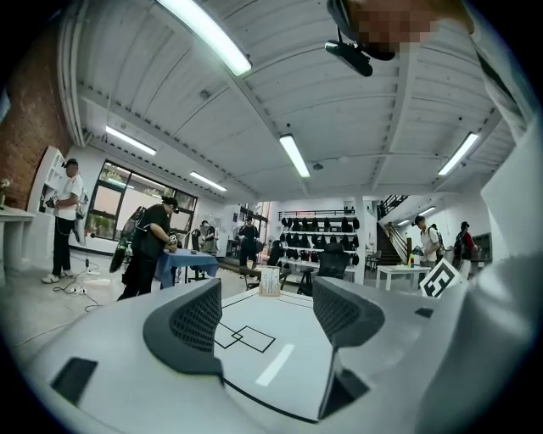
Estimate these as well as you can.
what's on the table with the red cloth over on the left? the cloth is blue, not red
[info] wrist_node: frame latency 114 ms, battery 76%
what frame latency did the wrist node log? the wrist node logged a frame latency of 114 ms.
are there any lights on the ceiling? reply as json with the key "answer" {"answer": "yes"}
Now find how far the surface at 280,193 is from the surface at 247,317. About 4.40 meters, straight-line.
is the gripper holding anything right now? no, nothing between the jaws
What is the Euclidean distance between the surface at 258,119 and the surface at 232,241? Somewhere around 5.37 meters.
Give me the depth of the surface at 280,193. 4.58 meters, roughly.
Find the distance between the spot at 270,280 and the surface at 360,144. Somewhere around 2.70 meters.
